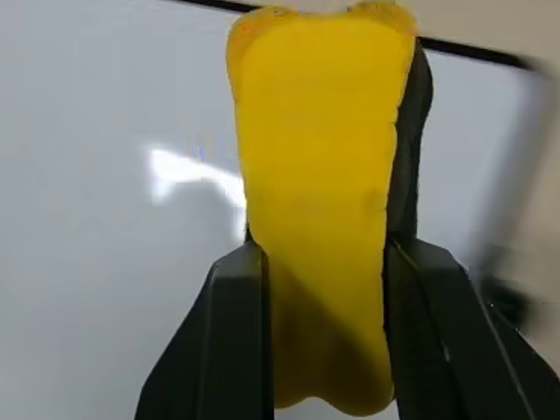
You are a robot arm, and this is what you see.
Point x=385, y=152 is at a depth of 9 centimetres.
The small yellow block eraser at pixel x=323, y=192 is at a depth of 9 centimetres.
Point x=410, y=125 is at a depth of 9 centimetres.
Point x=423, y=326 is at a depth of 8 centimetres.
Point x=385, y=215 is at a depth of 9 centimetres.
Point x=378, y=122 is at a depth of 9 centimetres.
Of point x=324, y=55 and point x=455, y=364, the lower depth value goes to point x=455, y=364.
